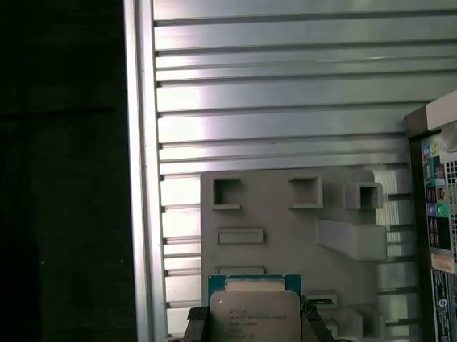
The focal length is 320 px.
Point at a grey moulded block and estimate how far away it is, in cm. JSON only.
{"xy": [362, 241], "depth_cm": 25.8}
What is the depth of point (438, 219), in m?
0.368
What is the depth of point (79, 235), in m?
1.221
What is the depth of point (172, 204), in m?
0.402
